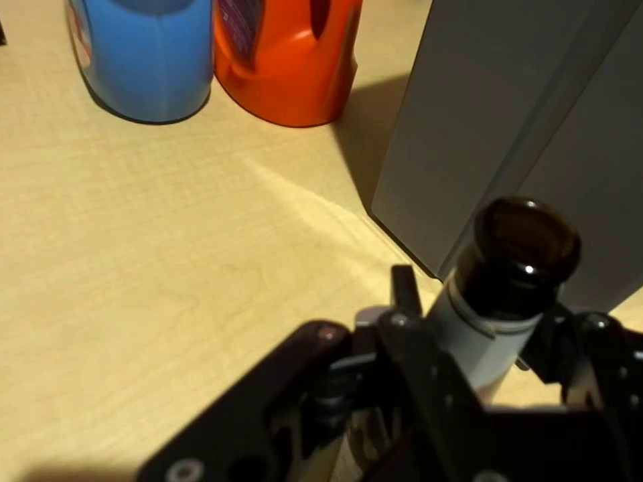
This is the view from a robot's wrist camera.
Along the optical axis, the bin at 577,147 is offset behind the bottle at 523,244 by 13.9cm.
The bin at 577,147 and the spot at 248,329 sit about 23.6cm from each other.
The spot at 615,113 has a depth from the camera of 23.4cm.
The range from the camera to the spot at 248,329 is 34.3cm.
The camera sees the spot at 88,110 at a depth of 45.1cm.
